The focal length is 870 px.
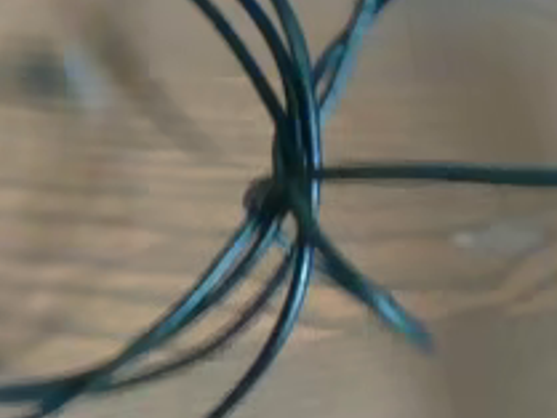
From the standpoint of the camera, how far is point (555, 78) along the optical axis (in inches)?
23.91

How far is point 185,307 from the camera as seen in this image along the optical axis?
0.38 m

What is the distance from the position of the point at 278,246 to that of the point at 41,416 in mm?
145

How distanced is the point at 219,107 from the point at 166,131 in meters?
0.03

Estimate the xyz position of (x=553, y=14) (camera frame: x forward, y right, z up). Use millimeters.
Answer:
(617, 182, 132)

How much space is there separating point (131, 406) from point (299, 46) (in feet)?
0.66

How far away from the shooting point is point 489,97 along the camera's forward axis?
55.5 centimetres

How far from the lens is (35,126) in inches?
13.36

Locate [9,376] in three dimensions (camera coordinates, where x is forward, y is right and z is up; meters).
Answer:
(0.318, -0.103, -0.064)

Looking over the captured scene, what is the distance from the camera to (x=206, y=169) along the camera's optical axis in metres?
0.40

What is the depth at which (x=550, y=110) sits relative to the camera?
0.60m

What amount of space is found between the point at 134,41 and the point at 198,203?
3.05 inches

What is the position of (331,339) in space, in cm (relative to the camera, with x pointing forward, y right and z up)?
(43.7, 2.5, -6.5)

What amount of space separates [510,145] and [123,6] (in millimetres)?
286

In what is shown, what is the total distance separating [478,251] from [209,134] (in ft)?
0.67

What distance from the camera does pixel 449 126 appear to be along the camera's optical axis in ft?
1.72

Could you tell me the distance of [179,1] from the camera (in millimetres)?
397

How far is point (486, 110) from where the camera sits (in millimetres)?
550
